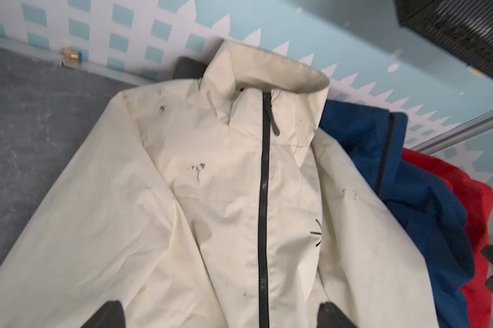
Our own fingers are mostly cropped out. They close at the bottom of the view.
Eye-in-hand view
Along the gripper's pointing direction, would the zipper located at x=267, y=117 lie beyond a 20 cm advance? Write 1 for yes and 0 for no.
1
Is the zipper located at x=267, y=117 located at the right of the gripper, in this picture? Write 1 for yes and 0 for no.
1
